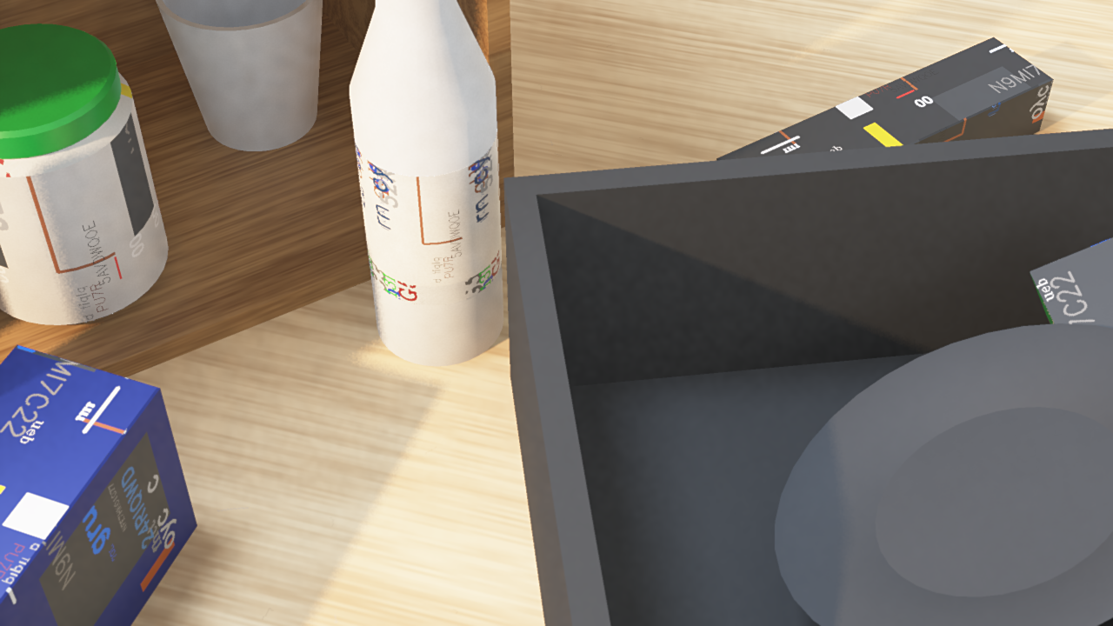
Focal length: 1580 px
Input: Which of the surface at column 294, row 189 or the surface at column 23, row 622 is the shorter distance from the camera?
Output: The surface at column 23, row 622
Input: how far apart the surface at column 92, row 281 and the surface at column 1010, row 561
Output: Roughly 412 millimetres
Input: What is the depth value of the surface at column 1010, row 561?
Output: Roughly 554 millimetres
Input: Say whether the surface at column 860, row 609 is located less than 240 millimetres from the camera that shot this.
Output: No
